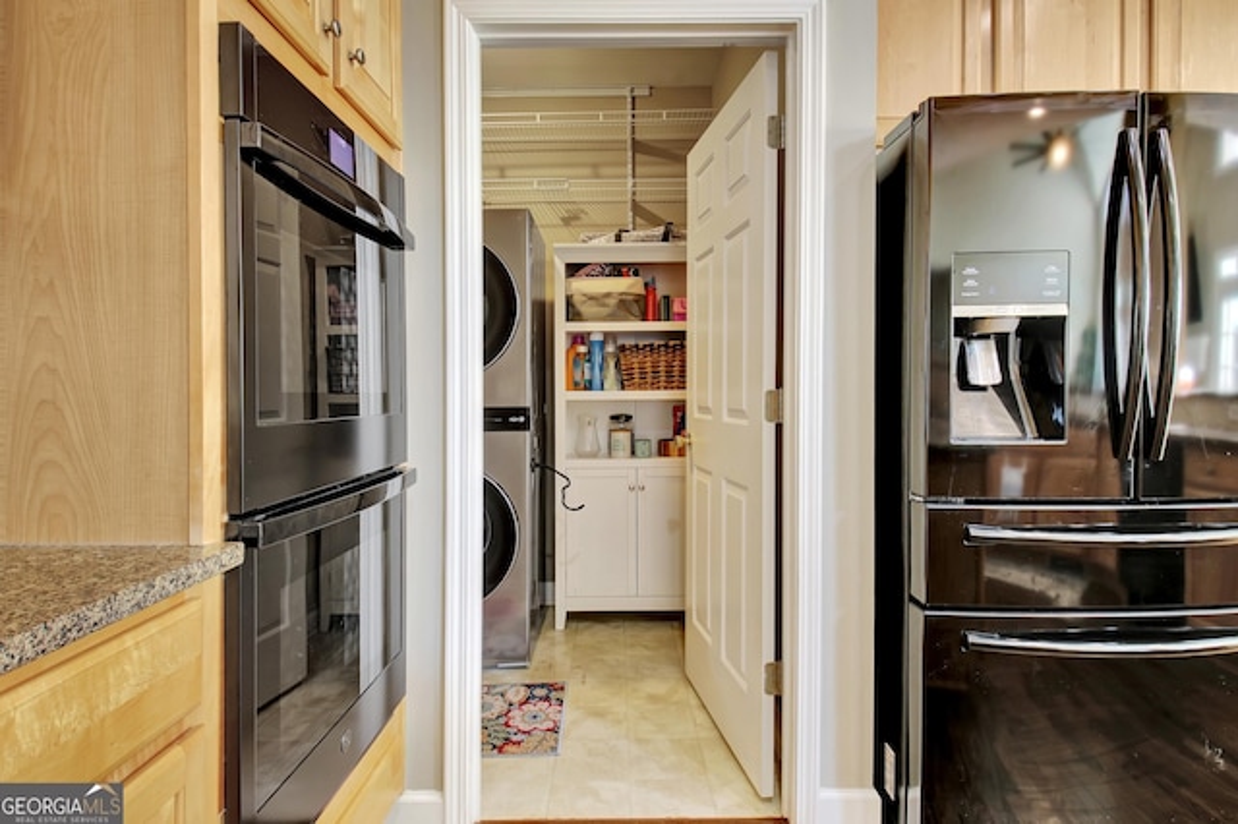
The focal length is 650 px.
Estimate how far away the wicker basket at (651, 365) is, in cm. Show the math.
Opposite edges: (618, 365), (686, 365)
True span ≈ 34.4 cm
Apparent span = 686 - 618 = 68 px
Depth = focal length · true span / apparent span = 650 · 34.4 / 68 = 328.8 cm
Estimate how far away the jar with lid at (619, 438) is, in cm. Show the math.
Opposite edges: (621, 413), (621, 458)
True span ≈ 23.6 cm
Apparent span = 458 - 413 = 45 px
Depth = focal length · true span / apparent span = 650 · 23.6 / 45 = 340.9 cm
